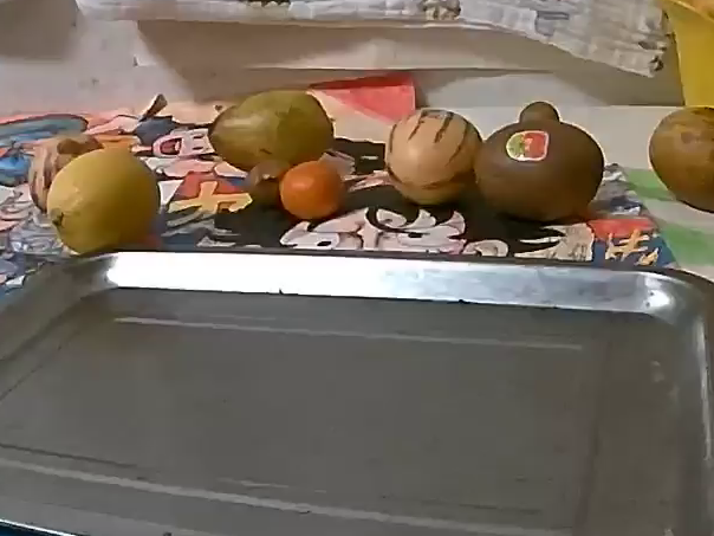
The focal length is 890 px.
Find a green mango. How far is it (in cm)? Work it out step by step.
Location: (272, 129)
Endpoints: (210, 135), (331, 124)
Apparent span = √((331 - 210)² + (135 - 124)²) = 121 px
Real span ≈ 7.4 cm
Depth = focal length × real span / apparent span = 890 × 7.4 / 121 = 54.4 cm
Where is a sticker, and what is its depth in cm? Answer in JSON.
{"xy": [528, 146], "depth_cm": 42.7}
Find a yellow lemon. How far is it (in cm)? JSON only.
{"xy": [104, 200], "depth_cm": 42.2}
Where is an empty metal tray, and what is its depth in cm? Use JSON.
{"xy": [689, 476], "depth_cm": 24.3}
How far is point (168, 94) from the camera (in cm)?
68.0
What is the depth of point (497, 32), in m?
0.616
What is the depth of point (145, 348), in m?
0.357
